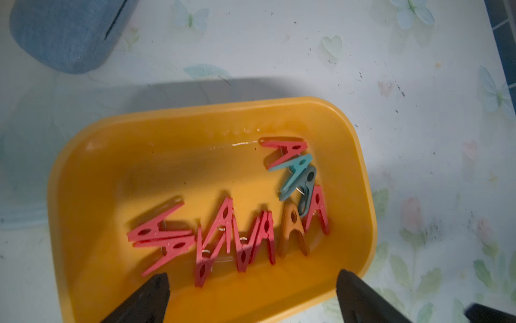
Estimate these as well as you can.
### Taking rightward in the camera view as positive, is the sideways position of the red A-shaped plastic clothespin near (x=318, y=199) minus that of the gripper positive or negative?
Positive.

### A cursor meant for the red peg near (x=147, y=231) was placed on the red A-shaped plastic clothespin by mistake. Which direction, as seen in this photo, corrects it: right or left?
Left.

